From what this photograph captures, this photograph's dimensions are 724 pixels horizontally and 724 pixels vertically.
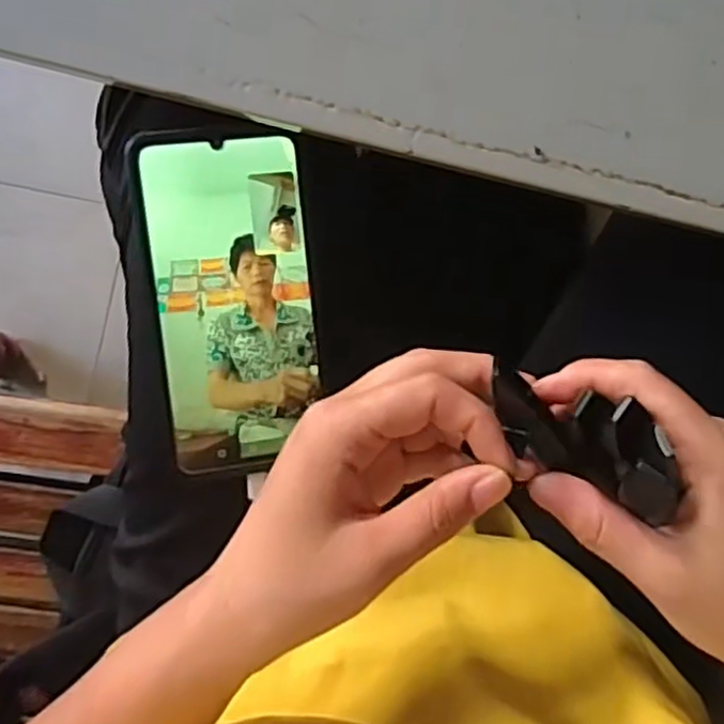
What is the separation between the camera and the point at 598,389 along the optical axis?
10.43 inches

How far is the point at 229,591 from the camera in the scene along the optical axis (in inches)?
10.19

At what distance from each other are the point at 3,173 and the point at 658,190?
84.2cm

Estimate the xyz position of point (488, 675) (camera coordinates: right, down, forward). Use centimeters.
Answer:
(5.8, 13.0, 33.7)

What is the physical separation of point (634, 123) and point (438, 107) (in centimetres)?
8.4

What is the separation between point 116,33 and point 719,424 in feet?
0.901

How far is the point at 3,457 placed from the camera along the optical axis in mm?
587

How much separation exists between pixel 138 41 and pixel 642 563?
0.902ft

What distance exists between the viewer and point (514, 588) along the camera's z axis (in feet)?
1.220

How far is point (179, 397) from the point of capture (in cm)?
36.9

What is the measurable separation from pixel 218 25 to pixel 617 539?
0.251 meters

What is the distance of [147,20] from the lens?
0.281 m

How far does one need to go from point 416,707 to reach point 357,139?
0.793 feet

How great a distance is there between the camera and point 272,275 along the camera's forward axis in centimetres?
35.4

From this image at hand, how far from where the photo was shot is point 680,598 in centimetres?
25.6

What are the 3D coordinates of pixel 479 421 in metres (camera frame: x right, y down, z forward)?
(0.044, 0.019, 0.260)

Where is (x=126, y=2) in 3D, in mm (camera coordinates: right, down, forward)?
(-94, -146, 280)

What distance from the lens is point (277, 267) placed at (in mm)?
353
